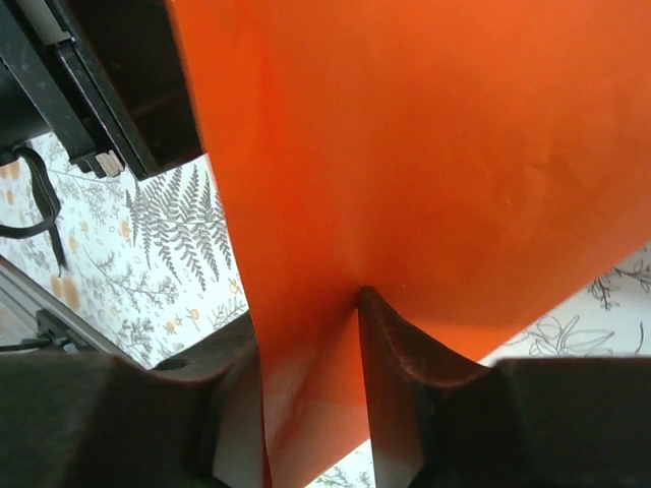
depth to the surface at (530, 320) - 16.8 centimetres
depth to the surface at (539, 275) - 15.9 centimetres
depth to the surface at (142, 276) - 34.9 centimetres
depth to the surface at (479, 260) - 16.4 centimetres
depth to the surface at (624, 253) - 14.5 centimetres
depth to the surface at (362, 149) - 15.1 centimetres
